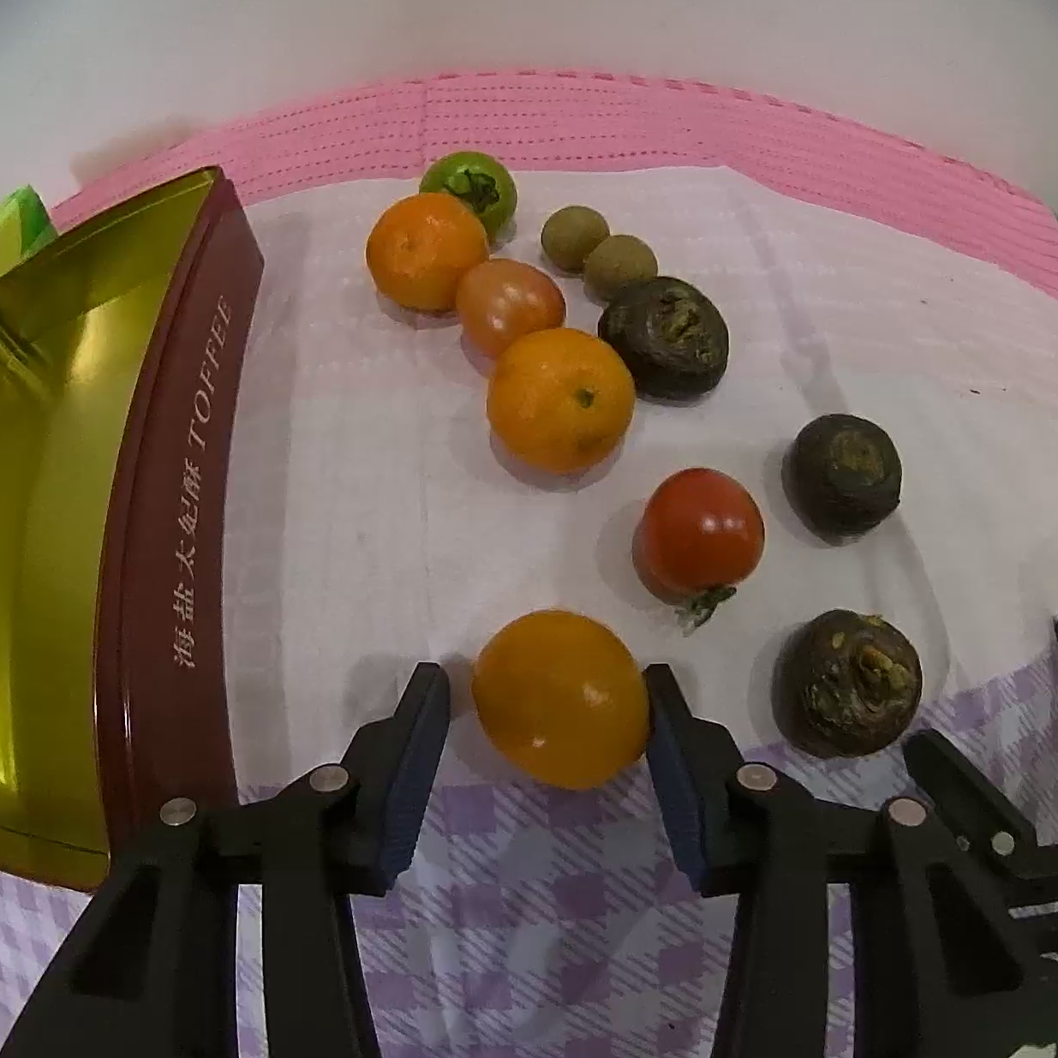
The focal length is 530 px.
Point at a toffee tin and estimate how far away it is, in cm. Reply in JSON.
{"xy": [182, 492], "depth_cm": 11.1}
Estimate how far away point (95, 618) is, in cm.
7.4
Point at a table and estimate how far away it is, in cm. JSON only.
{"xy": [379, 517], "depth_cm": 13.9}
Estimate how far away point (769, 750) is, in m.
0.123
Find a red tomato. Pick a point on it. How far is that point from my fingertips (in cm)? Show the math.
Where the fingertips would meet: at (545, 680), depth ≈ 13.1 cm
Red tomato: at (700, 536), depth ≈ 11.7 cm
Ahead = object depth - fingertip depth = 11.7 - 13.1 = -1.4 cm
Right of the fingertips ≈ 3.5 cm
Down from the fingertips ≈ -3.6 cm
Total distance = √(ahead² + right² + down²) = √((-1.4)² + 3.5² + (-3.6)²) = 5.2 cm
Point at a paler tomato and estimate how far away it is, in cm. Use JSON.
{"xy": [509, 305], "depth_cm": 13.3}
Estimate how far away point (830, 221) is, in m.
0.204
